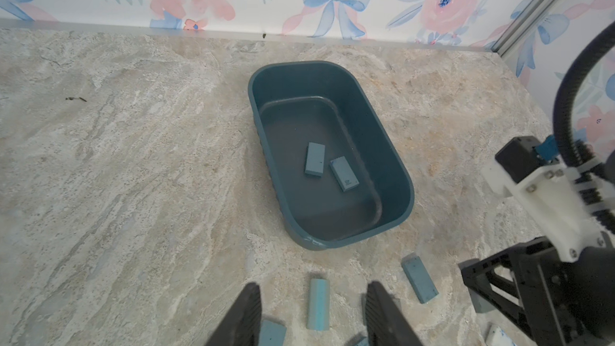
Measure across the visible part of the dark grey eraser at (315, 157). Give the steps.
True size ≈ 4.4 cm
Opposite edges: (313, 175), (317, 143)
Size in the image = √((317 − 313)² + (175 − 143)²) = 32 px
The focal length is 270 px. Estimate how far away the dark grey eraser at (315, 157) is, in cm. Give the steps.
Distance from the camera = focal length × true size / size in the image = 270 × 4.4 / 32 = 37.1 cm
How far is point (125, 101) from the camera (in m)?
0.360
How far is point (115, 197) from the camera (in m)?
0.296
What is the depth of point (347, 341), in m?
0.278
